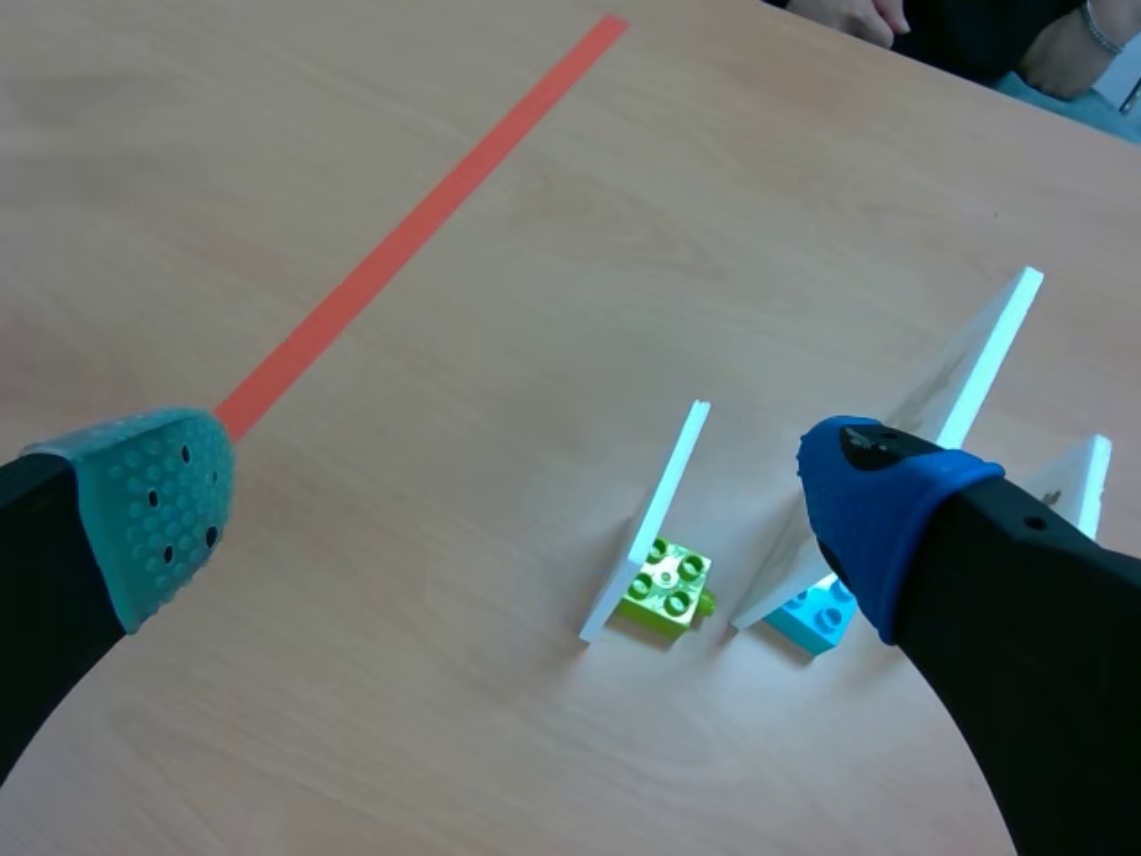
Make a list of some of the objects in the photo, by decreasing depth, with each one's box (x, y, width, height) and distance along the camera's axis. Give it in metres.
1. red tape strip: [216, 16, 412, 426], 0.344 m
2. blue toy brick: [763, 574, 95, 82], 0.296 m
3. green toy brick: [615, 539, 102, 99], 0.293 m

